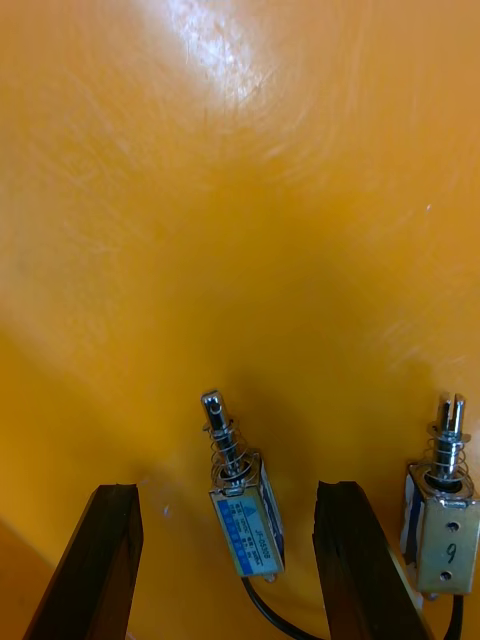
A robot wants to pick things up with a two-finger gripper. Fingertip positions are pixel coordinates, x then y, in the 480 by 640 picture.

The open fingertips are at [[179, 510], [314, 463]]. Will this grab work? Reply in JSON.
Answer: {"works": true}

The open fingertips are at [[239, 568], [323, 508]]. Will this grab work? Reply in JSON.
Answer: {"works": true}

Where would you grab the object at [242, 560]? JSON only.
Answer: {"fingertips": [[181, 490], [306, 464]]}

